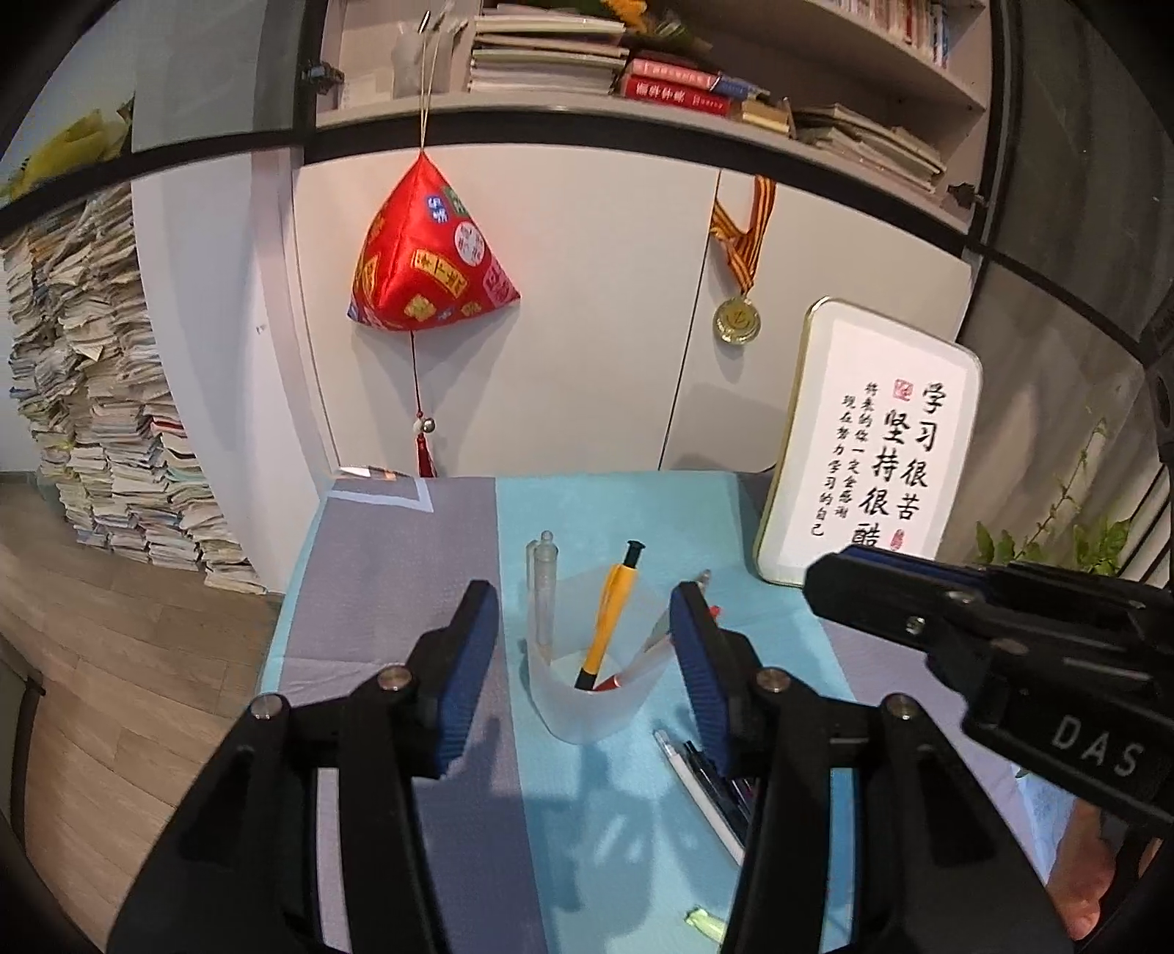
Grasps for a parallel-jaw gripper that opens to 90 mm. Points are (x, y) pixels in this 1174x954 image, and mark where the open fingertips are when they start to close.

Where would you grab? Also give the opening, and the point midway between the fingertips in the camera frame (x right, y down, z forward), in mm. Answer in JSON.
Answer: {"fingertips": [[521, 687], [666, 674]], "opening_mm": 76, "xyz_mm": [3, 103, 212]}

